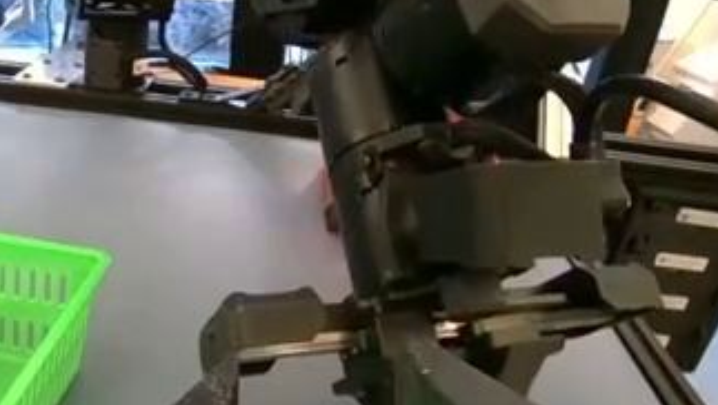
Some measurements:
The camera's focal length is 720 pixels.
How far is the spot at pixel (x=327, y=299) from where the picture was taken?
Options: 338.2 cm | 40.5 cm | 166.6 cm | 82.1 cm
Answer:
40.5 cm
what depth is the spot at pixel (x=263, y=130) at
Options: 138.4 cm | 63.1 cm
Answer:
63.1 cm
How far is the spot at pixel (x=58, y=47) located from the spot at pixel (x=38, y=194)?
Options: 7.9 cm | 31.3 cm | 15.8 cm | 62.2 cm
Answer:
31.3 cm
